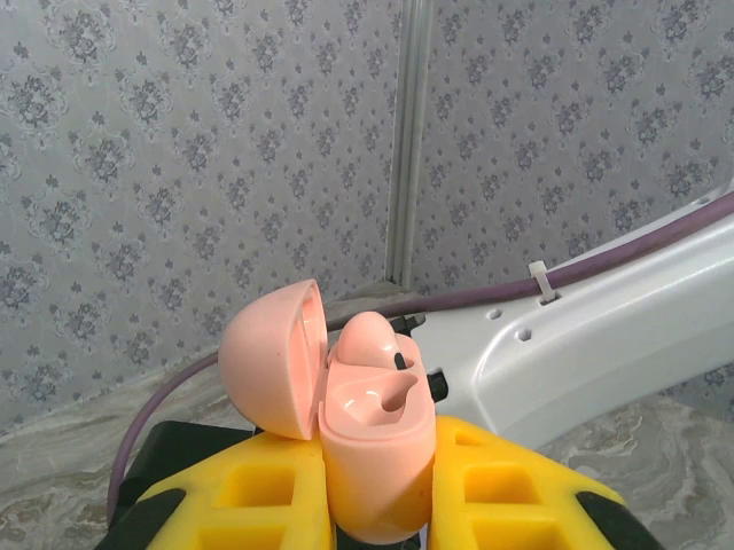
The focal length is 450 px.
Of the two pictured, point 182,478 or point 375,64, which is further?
point 375,64

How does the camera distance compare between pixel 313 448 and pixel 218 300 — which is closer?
pixel 313 448

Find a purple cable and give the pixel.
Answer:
(642, 245)

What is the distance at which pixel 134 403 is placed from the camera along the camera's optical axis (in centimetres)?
57.1

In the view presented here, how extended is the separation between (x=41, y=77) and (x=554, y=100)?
680 millimetres

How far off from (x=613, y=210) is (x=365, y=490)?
2.408 feet

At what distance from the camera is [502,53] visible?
0.74 metres

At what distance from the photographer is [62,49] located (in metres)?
0.47

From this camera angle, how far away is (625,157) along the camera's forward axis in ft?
2.16

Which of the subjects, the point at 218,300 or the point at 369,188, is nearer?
the point at 218,300

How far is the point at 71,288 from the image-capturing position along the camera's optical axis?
542 mm

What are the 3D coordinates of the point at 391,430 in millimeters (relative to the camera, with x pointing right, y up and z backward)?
(3, -24, -70)

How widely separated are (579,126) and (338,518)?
74.7 centimetres

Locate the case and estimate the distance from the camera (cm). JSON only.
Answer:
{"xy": [379, 482], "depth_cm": 6.9}

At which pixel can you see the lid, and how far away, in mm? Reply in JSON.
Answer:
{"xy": [270, 361], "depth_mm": 70}

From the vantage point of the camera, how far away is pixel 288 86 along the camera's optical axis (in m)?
0.68

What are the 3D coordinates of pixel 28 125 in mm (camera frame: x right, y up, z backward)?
(-361, 158, -466)

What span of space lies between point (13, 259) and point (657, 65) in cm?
83.6

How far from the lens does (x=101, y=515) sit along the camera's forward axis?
42.6cm

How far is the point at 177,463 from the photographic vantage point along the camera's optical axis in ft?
0.65
